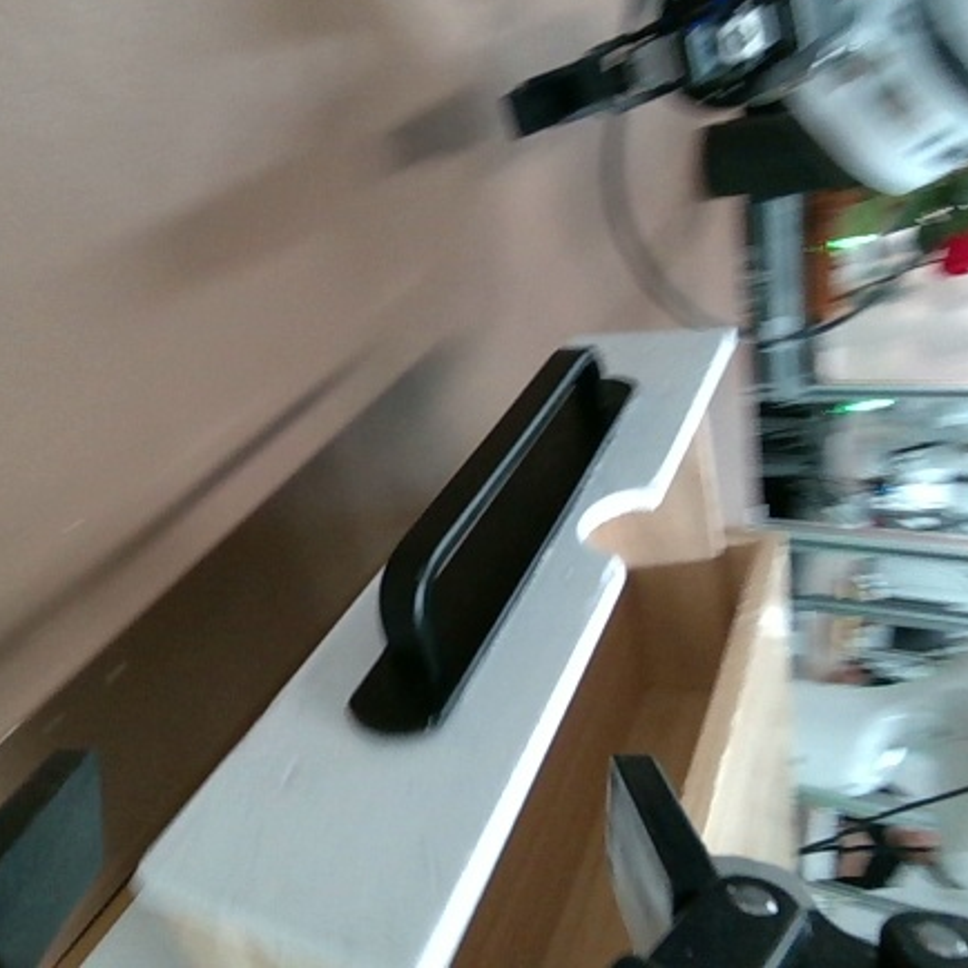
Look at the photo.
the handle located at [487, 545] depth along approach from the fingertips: 11.6 centimeters
